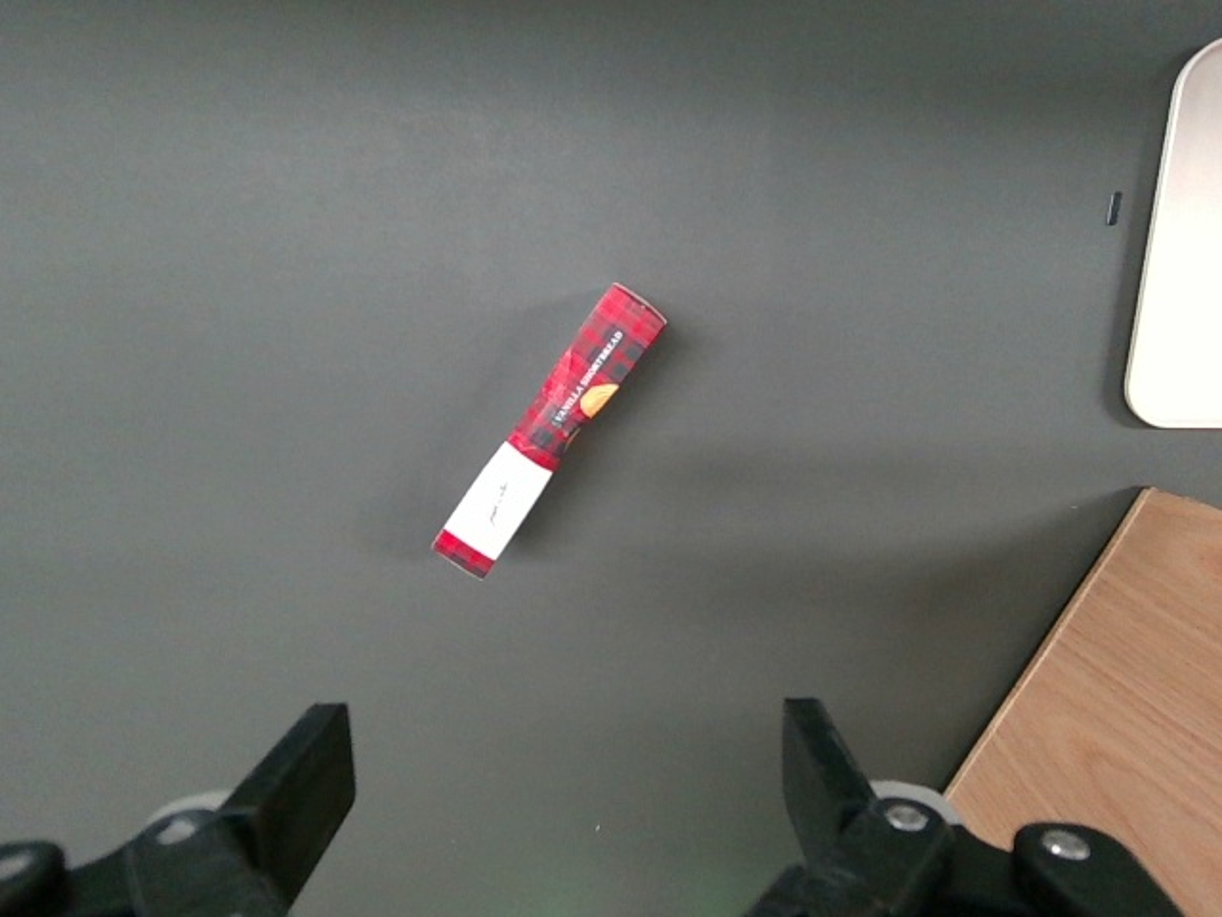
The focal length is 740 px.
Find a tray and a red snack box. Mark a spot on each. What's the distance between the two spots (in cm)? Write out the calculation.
Tray: pixel (1175, 251), depth ~ 52.7 cm
Red snack box: pixel (550, 430), depth ~ 47.7 cm
Offset across the image ~ 46.1 cm
Depth offset = 52.7 - 47.7 = 5.0 cm
Distance = sqrt(offset across the image**2 + depth offset**2) = sqrt(46.1**2 + 5.0**2) = 46.4 cm
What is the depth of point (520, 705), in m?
0.61
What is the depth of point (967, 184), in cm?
51.5
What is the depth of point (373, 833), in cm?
64.8
